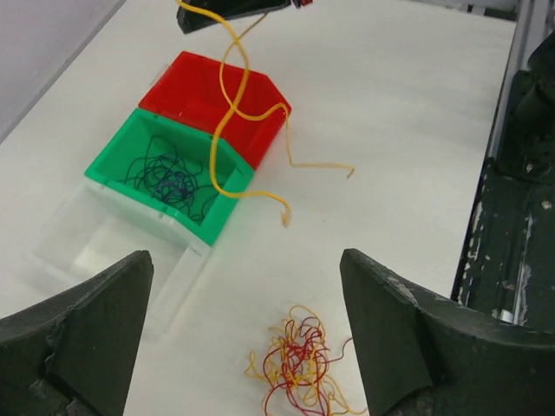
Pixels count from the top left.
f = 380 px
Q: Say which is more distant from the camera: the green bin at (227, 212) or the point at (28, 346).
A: The green bin at (227, 212) lies farther out.
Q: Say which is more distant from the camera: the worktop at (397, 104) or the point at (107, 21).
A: The point at (107, 21) lies farther out.
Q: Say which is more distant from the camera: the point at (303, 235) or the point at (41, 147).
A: The point at (41, 147) lies farther out.
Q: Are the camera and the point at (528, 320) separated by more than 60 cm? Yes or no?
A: No.
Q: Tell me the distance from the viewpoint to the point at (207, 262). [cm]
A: The camera is 48.2 cm from the point at (207, 262).
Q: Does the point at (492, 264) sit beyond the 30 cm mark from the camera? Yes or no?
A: Yes.
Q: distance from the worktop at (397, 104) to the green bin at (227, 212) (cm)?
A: Around 31.9 cm.
